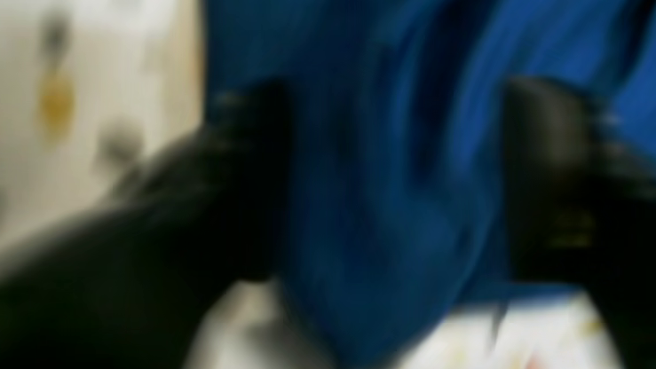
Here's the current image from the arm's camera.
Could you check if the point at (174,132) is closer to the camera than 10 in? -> yes
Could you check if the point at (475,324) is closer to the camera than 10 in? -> yes
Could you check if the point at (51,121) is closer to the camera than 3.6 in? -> no
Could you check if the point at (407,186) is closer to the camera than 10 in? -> yes
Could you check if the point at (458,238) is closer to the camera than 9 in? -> yes
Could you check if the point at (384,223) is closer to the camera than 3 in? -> no
